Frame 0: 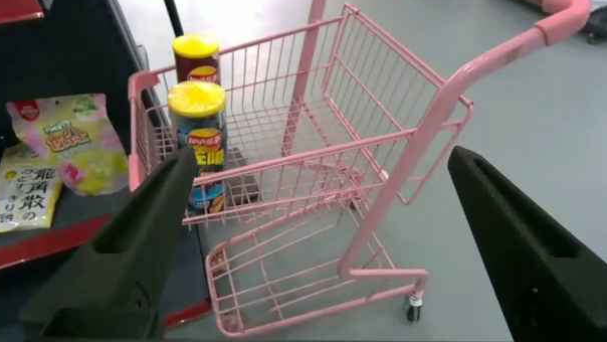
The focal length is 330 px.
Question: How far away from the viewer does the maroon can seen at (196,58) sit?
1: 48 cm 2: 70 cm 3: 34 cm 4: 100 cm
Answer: 1

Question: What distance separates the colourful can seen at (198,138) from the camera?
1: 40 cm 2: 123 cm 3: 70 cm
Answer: 1

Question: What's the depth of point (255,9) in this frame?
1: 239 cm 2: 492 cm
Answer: 1

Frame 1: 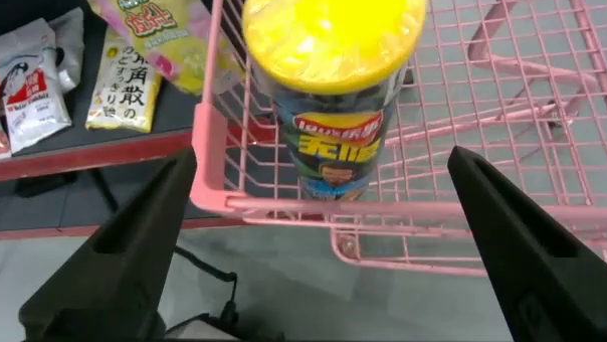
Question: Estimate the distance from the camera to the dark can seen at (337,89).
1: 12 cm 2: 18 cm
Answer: 1

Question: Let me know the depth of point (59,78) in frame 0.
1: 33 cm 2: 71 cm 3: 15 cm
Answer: 2

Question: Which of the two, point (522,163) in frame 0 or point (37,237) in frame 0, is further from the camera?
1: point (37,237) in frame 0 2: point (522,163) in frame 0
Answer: 2

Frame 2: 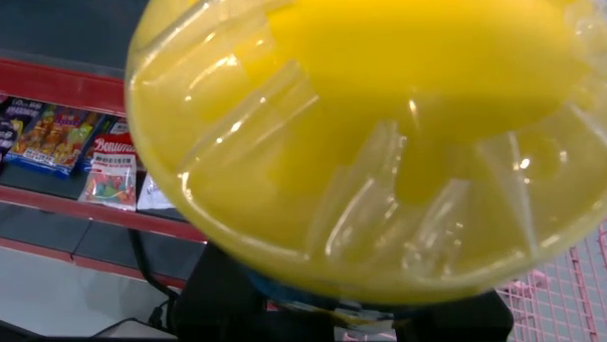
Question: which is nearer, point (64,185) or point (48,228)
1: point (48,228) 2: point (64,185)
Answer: 2

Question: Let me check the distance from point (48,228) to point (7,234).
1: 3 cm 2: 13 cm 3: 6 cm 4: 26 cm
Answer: 2

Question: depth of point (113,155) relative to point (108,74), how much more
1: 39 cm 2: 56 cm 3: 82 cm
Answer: 1

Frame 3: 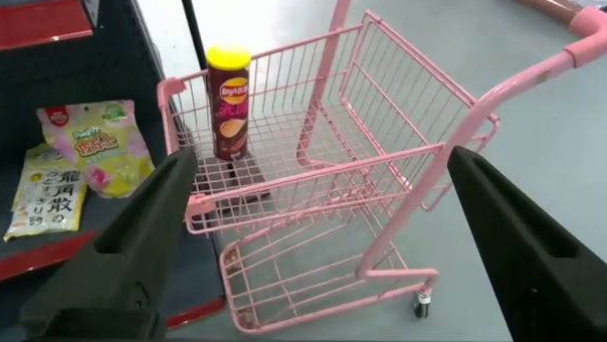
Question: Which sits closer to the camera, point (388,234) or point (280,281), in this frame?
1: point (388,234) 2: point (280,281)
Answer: 1

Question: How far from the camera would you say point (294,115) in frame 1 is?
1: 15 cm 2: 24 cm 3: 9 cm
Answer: 1

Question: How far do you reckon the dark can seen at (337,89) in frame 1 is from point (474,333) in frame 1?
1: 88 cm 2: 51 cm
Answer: 1

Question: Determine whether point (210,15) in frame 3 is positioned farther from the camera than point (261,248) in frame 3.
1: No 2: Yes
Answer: 2

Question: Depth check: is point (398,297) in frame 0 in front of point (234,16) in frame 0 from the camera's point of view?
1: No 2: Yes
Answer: 2

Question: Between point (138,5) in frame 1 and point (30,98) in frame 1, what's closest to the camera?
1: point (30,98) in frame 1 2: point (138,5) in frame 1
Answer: 2

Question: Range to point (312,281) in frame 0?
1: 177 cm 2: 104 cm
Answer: 2

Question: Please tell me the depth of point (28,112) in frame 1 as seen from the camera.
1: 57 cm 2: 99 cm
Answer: 1

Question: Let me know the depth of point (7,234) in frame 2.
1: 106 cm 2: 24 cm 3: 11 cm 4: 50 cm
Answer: 1

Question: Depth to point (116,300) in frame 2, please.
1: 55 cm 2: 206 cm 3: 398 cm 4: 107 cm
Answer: 4

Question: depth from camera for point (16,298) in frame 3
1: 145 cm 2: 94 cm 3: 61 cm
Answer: 2

